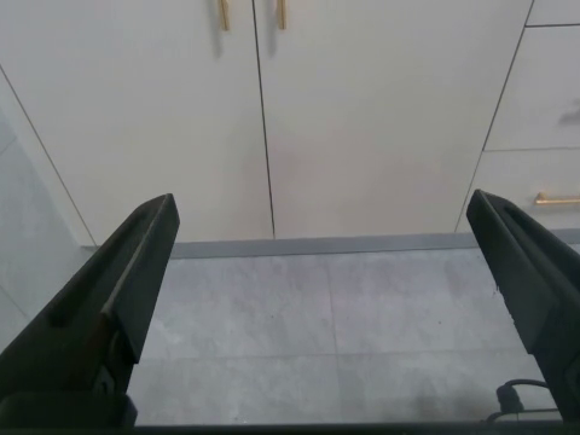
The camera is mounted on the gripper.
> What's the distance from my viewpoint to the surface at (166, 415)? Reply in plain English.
0.762 metres.
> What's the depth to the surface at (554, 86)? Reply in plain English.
I'd estimate 0.644 metres.
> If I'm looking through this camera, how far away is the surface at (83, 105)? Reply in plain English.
That's 0.687 metres.
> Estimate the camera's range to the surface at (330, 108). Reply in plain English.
Around 0.681 metres.
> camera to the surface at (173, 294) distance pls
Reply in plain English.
1.010 metres.
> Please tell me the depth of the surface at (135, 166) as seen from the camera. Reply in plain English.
Somewhere near 0.781 metres.
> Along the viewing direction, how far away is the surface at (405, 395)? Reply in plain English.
Maybe 0.745 metres.
